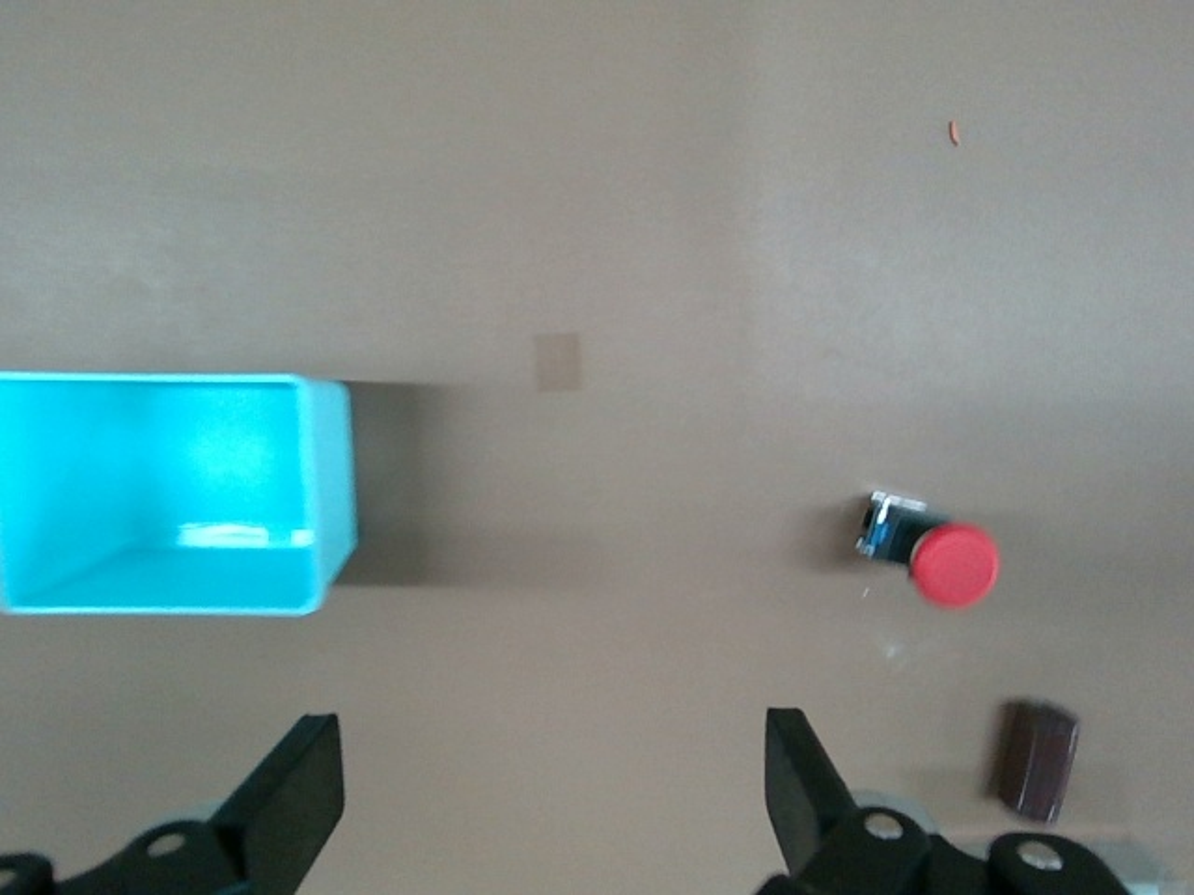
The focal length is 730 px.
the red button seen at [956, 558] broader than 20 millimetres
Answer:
yes
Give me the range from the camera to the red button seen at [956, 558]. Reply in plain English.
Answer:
Maybe 330 millimetres.
